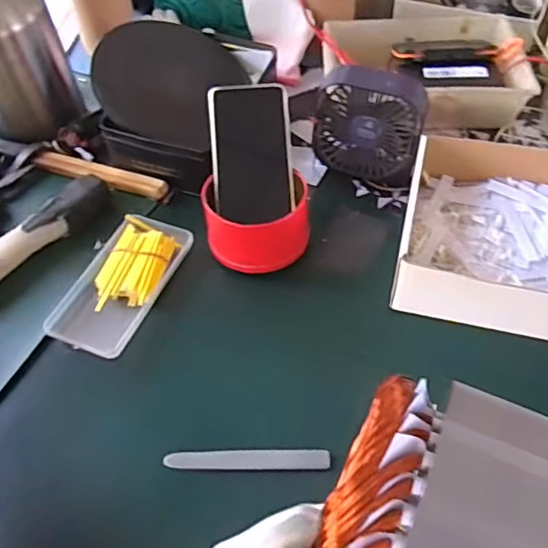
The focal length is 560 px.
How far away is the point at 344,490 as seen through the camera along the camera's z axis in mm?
268

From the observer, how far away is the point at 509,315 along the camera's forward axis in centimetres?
47.4

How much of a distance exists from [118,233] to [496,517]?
450mm

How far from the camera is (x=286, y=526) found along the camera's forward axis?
0.950 ft

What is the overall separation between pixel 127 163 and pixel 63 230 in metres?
0.104

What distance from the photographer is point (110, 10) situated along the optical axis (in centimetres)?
77.8

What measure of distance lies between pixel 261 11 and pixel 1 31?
33.1cm

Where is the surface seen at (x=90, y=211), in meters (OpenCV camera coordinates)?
(-0.196, -0.067, 0.605)

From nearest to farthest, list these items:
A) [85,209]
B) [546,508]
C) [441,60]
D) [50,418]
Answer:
[546,508]
[50,418]
[85,209]
[441,60]

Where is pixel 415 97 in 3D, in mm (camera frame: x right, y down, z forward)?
(148, -185, 577)

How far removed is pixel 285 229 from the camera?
1.761 feet

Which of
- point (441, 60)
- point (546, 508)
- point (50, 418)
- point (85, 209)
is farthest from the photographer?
point (441, 60)

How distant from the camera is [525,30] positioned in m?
0.729

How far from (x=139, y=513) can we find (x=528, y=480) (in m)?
0.314

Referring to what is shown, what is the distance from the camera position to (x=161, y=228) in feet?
1.909

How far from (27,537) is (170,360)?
17.4 centimetres

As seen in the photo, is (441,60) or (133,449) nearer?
(133,449)

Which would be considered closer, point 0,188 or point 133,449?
point 133,449

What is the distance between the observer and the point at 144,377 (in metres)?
0.514

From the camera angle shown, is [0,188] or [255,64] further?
[255,64]

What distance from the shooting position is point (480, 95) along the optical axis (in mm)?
638

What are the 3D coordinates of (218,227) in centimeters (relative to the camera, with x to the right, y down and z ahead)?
(-5.4, -4.6, 55.0)

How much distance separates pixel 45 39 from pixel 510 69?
555mm
